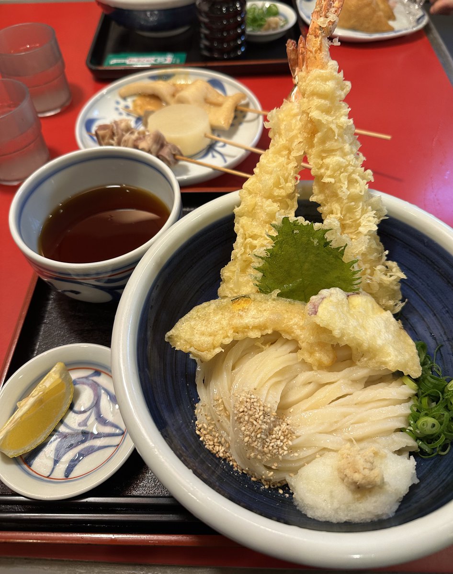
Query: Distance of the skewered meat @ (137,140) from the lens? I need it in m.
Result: approximately 0.412m
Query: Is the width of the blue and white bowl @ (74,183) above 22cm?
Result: no
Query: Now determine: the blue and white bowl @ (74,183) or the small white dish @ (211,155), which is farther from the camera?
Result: the small white dish
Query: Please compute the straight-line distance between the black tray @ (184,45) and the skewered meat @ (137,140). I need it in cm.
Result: approximately 18.2cm
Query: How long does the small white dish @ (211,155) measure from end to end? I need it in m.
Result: approximately 0.148m
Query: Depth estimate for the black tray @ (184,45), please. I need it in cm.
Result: approximately 54.2cm
